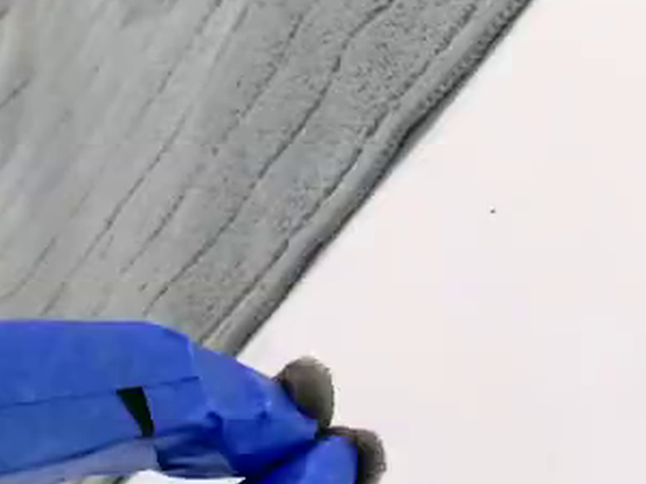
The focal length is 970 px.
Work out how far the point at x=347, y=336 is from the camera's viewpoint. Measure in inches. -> 7.2
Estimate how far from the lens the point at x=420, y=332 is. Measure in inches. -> 6.7
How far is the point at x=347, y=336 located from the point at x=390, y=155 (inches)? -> 1.4
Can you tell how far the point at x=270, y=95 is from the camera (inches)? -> 9.2
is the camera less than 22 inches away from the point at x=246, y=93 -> yep
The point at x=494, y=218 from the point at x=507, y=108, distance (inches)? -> 0.8
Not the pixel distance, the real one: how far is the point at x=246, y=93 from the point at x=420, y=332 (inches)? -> 3.7
